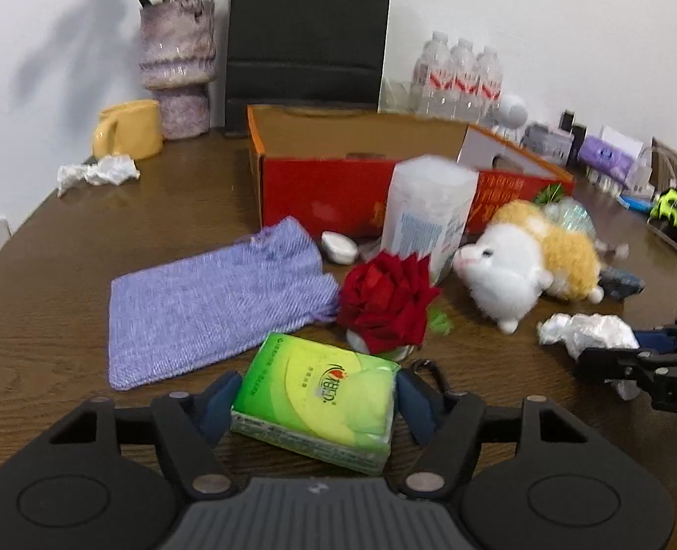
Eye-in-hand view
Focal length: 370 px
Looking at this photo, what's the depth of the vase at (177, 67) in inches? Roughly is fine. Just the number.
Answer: 18
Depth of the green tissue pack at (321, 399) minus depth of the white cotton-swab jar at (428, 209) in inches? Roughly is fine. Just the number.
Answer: -3
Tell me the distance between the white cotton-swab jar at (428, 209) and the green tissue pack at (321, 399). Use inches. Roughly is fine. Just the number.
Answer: 5
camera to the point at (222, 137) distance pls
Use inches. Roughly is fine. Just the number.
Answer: 22
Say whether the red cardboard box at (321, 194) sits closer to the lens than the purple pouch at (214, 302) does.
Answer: No.
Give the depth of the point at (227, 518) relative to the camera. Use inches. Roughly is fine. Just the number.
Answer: 2
